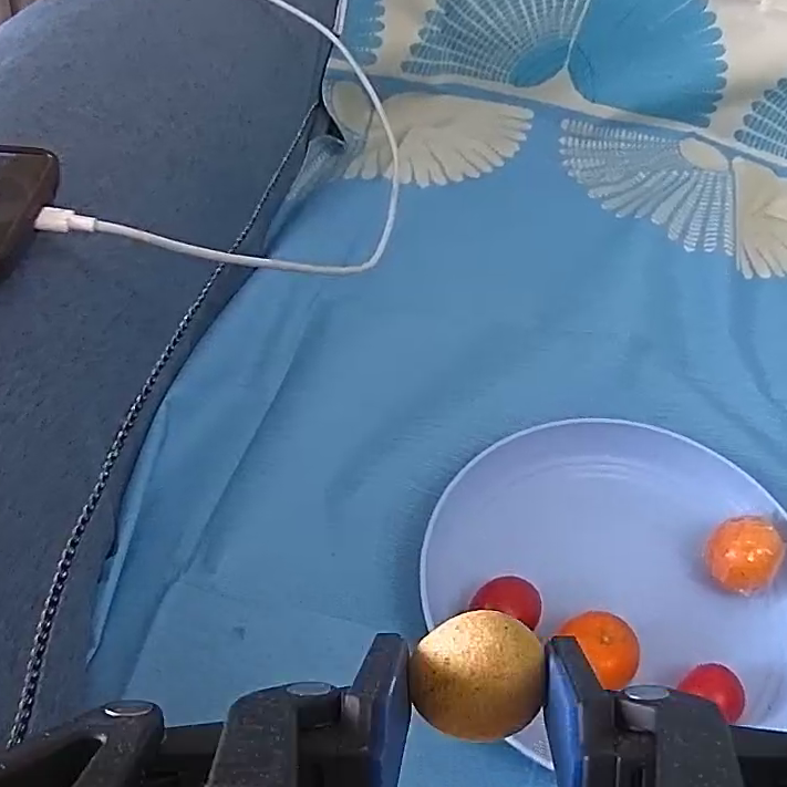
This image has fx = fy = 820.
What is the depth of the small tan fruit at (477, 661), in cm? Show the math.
True size: about 2.2 cm
Opposite edges: (477, 610), (477, 741)
Apparent size = 741 - 610 = 131 px
Depth = focal length * true size / apparent size = 820 * 2.2 / 131 = 13.8 cm
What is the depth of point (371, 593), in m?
0.36
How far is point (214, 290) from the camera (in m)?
0.43
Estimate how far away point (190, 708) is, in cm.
31.1
